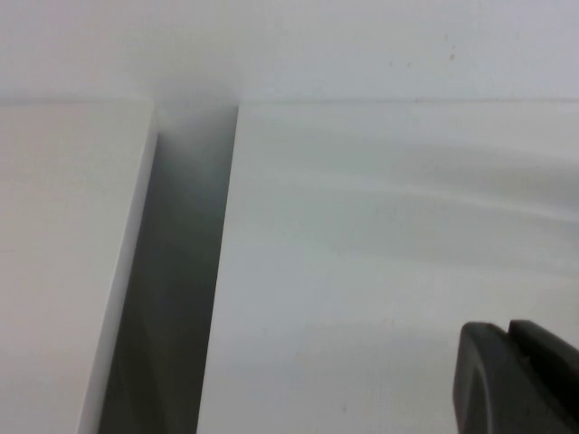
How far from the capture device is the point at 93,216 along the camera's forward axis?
0.43 meters

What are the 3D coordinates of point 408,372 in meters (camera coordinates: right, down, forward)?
(0.071, 0.086, 0.319)

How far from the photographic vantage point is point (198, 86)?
1.844 ft

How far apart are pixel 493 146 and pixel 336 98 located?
16.5cm

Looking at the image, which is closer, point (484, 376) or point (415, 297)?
point (484, 376)

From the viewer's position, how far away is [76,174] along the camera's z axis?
18.59 inches

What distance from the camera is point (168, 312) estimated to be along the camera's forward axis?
753 millimetres

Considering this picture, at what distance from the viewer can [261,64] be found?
1.806ft

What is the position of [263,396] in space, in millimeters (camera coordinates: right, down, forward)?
(-12, 96, 305)

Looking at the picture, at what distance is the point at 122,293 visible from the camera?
1.245 ft

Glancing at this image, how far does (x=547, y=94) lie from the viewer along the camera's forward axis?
1.923ft

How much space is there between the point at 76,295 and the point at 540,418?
336 millimetres

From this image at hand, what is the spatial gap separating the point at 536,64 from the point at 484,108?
64 mm

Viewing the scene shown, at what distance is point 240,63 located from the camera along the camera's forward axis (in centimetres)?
54.9

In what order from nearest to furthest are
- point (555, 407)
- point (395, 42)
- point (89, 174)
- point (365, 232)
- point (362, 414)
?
1. point (555, 407)
2. point (362, 414)
3. point (365, 232)
4. point (89, 174)
5. point (395, 42)

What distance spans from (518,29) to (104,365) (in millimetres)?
486

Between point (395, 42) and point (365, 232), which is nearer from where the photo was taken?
point (365, 232)

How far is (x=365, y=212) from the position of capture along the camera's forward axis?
0.44 metres

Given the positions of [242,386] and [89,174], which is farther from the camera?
[89,174]

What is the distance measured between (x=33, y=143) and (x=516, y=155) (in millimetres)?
447

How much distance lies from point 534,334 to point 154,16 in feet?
1.63

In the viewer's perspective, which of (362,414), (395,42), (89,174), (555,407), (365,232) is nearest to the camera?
(555,407)

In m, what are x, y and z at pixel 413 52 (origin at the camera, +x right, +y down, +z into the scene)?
(0.128, -0.172, 0.552)
